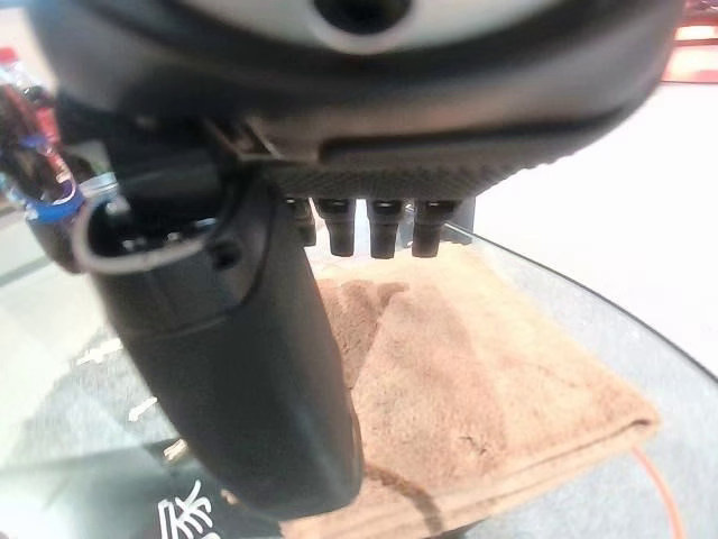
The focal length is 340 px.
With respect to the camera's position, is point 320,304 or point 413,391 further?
point 413,391

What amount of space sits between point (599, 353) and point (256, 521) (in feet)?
0.683

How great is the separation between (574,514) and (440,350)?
0.092m

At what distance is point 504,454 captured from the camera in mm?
154

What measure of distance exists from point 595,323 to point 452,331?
9.9cm

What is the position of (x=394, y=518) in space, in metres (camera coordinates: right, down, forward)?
(0.016, 0.099, 0.140)

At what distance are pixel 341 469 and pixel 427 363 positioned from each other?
0.401 feet

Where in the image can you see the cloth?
[481, 371]

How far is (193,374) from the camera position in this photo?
0.168 feet

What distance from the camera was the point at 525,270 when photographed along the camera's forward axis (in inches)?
11.11

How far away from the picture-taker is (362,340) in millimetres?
206

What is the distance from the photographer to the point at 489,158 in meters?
0.060

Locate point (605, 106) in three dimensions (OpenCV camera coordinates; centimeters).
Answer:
(3.9, -2.7, 5.2)

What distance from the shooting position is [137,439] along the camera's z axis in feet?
0.649

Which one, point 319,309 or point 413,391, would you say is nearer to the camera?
point 319,309

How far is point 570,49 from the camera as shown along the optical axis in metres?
0.044

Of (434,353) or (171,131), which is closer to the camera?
(171,131)

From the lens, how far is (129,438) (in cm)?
19.9
